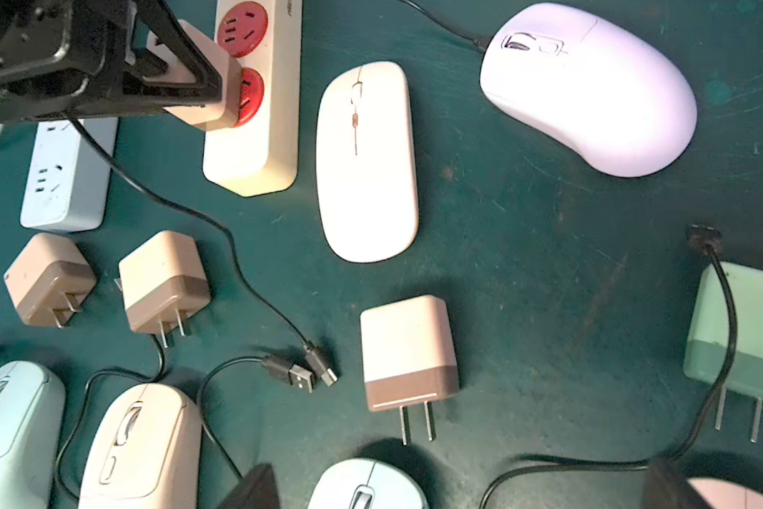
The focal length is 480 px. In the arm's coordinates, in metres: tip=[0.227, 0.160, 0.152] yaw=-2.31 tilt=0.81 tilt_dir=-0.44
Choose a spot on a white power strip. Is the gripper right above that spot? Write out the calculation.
White power strip: at (66, 177)
Spot straight below the gripper: (540, 440)
Error right in the picture ≈ -0.309 m
Error up in the picture ≈ 0.146 m
Picture right, in the arm's axes = (cos(yaw), sin(yaw)) = (cos(-2.31), sin(-2.31)) = (-0.674, -0.739)
Picture up, in the arm's axes = (-sin(yaw), cos(yaw)) = (0.739, -0.674)
Move = error right × picture right + error up × picture up = -0.309 × (-0.674, -0.739) + 0.146 × (0.739, -0.674) = (0.316, 0.130) m
Target = tip + move = (0.227, 0.160) + (0.316, 0.130) = (0.543, 0.290) m
Length of the move = √(0.316² + 0.130²) = 0.342 m
Lined up (within 0.02 m)? 0.342 ≥ 0.02, so no
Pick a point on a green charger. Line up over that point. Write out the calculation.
Green charger: at (755, 333)
Spot straight below the gripper: (540, 440)
Error right in the picture ≈ 0.089 m
Error up in the picture ≈ 0.042 m
Picture right, in the arm's axes = (cos(yaw), sin(yaw)) = (cos(-2.31), sin(-2.31)) = (-0.674, -0.739)
Picture up, in the arm's axes = (-sin(yaw), cos(yaw)) = (0.739, -0.674)
Move = error right × picture right + error up × picture up = 0.089 × (-0.674, -0.739) + 0.042 × (0.739, -0.674) = (-0.029, -0.094) m
Target = tip + move = (0.227, 0.160) + (-0.029, -0.094) = (0.198, 0.066) m
Length of the move = √((-0.029)² + (-0.094)²) = 0.098 m
Lined up already (within 0.02 m)? 0.098 ≥ 0.02, so no
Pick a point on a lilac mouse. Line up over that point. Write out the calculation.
Lilac mouse: at (590, 87)
Spot straight below the gripper: (540, 440)
Error right in the picture ≈ 0.034 m
Error up in the picture ≈ 0.150 m
Picture right, in the arm's axes = (cos(yaw), sin(yaw)) = (cos(-2.31), sin(-2.31)) = (-0.674, -0.739)
Picture up, in the arm's axes = (-sin(yaw), cos(yaw)) = (0.739, -0.674)
Move = error right × picture right + error up × picture up = 0.034 × (-0.674, -0.739) + 0.150 × (0.739, -0.674) = (0.088, -0.126) m
Target = tip + move = (0.227, 0.160) + (0.088, -0.126) = (0.315, 0.034) m
Length of the move = √(0.088² + (-0.126)²) = 0.154 m
Lined up already (within 0.02 m)? 0.154 ≥ 0.02, so no
